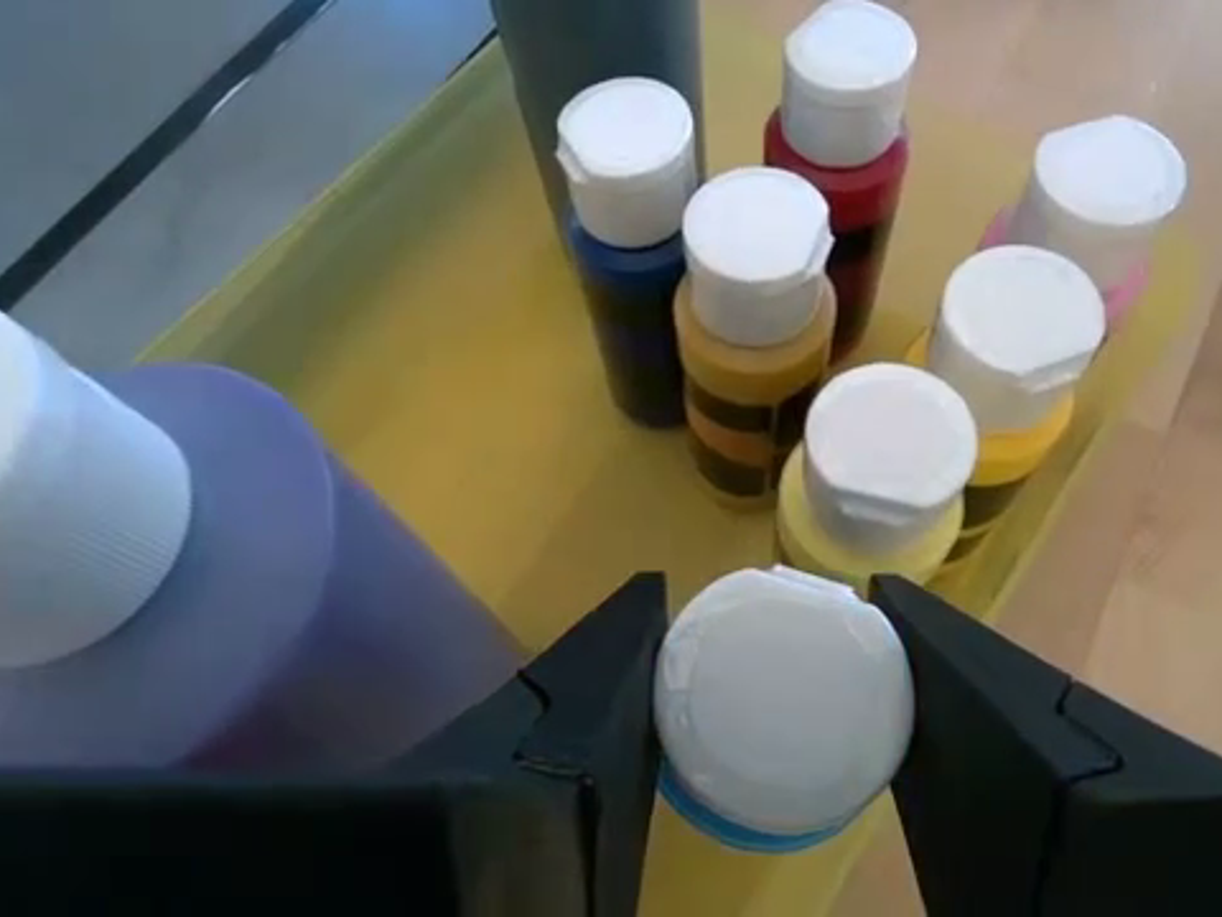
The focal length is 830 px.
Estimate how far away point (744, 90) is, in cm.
30.2
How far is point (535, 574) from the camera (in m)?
0.227
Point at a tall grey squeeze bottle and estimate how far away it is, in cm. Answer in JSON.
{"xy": [581, 42], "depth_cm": 17.8}
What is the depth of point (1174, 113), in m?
0.288
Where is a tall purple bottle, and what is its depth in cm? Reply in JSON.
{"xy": [161, 602], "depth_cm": 7.9}
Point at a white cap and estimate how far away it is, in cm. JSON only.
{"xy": [26, 480], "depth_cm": 6.3}
